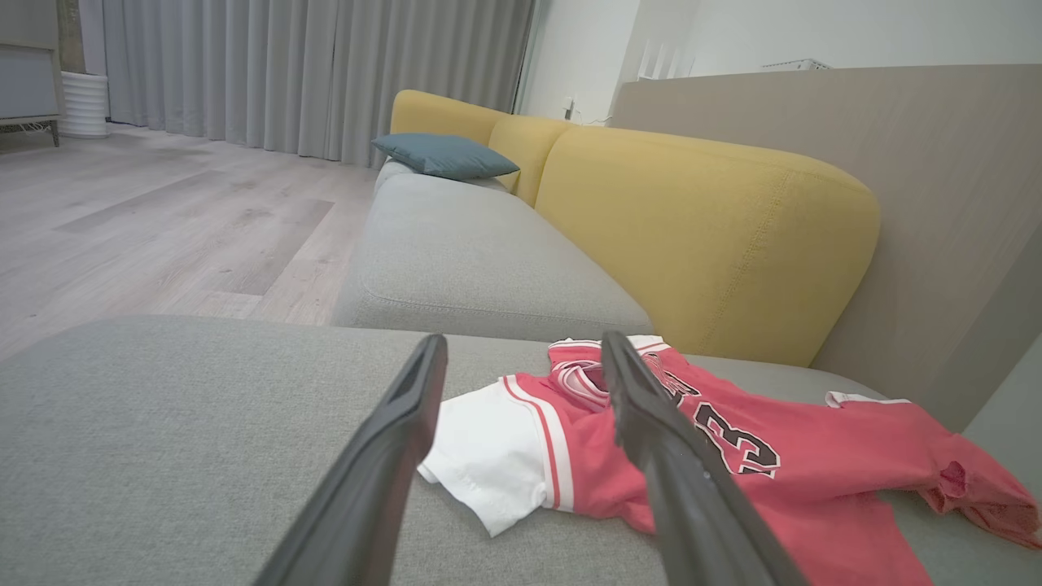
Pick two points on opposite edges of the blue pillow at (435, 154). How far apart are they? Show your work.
Actual size ≈ 64.0 cm
Endpoints: (374, 144), (518, 168)
Size in pixels = √((518 - 374)² + (168 - 144)²) = 146 px
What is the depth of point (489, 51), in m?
3.264
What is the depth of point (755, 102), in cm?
103.0
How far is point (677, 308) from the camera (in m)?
0.758
